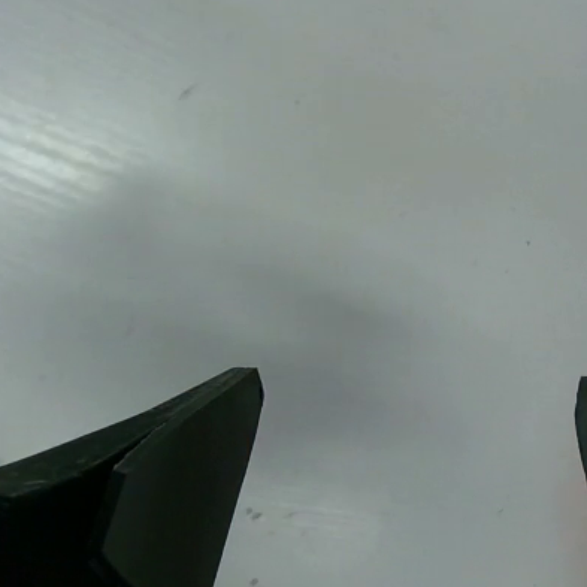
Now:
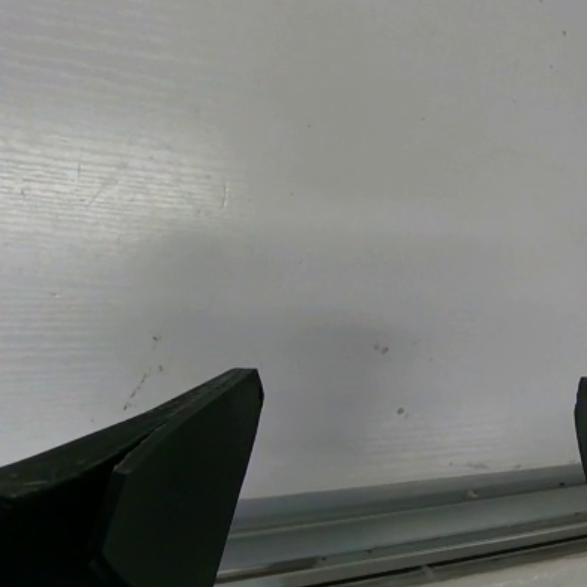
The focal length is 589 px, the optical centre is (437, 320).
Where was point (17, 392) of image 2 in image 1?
out of view
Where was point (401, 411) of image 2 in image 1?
[256, 582]
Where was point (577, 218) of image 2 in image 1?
[492, 419]
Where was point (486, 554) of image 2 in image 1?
out of view
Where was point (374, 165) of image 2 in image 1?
[301, 328]
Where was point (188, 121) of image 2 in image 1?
[115, 244]
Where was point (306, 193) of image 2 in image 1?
[221, 342]
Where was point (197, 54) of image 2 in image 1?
[148, 180]
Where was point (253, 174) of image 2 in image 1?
[168, 311]
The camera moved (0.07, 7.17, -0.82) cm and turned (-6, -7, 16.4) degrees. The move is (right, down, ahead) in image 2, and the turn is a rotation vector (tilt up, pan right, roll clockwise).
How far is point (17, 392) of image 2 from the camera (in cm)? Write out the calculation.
Match in image 1: out of view, so can't triangulate
Depth: about 26.8 cm
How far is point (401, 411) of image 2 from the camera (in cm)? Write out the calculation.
Match in image 1: (256, 582)
Lens distortion: small
Corrected for the turn = (256, 582) rotated by (6, 7, -16.4) degrees = (404, 535)
Shift in y = 535 - 411 = 124 px
Pixels from centre = 535 - 320 = 215 px
Depth = (focal length * move down - pixels from centre * move ahead) / shift = (589 * 7.17 - 215 * (-0.82)) / 124 = (4223.13 - (-176.3)) / 124 = 4399.43 / 124 = 35.5 cm
